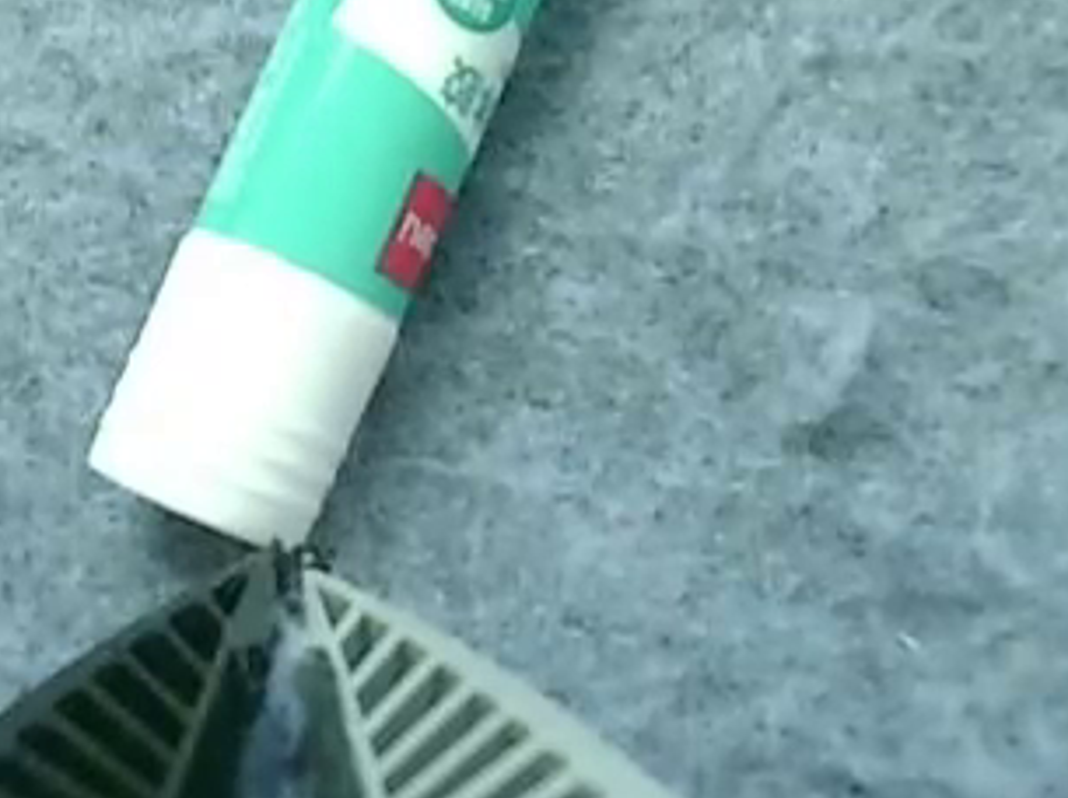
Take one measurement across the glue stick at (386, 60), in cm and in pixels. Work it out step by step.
Actual span ≈ 1.8 cm
Edge pixels: (291, 18), (492, 108)
Apparent span = √((492 − 291)² + (108 − 18)²) = 220 px
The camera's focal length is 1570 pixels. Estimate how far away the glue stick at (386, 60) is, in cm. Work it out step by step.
Depth = focal length × actual span ÷ apparent span = 1570 × 1.8 ÷ 220 = 12.8 cm
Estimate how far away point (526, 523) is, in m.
0.138
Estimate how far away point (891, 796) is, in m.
0.131
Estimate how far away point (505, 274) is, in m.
0.141
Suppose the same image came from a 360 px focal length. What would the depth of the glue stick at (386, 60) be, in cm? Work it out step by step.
Depth = focal length × actual span ÷ apparent span = 360 × 1.8 ÷ 220 = 2.9 cm
